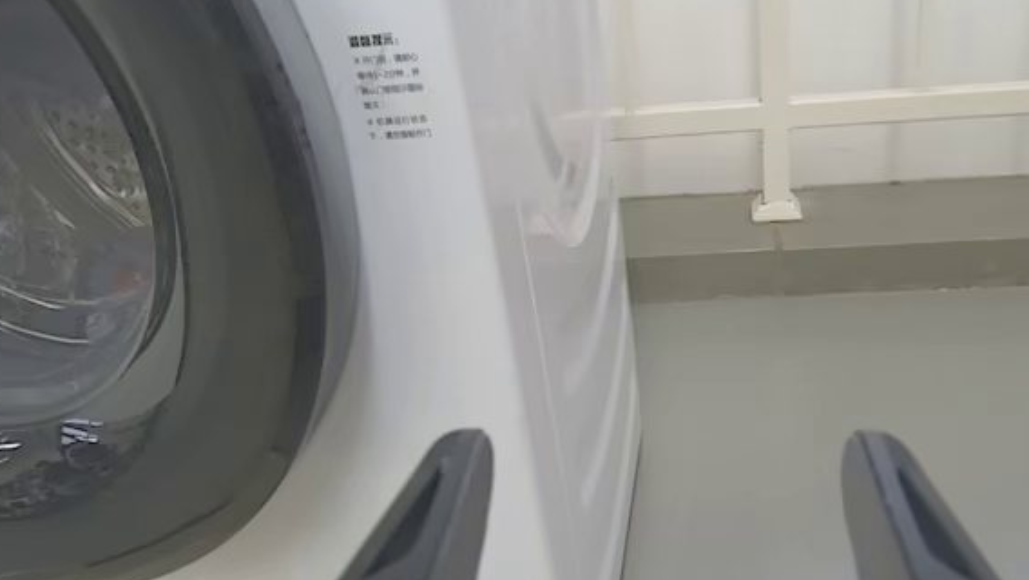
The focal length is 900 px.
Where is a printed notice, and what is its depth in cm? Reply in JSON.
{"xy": [394, 93], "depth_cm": 38.6}
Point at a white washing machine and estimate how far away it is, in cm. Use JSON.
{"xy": [48, 193], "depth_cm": 45.4}
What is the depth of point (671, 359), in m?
1.093
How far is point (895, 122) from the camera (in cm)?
130.7
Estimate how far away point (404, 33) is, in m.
0.374
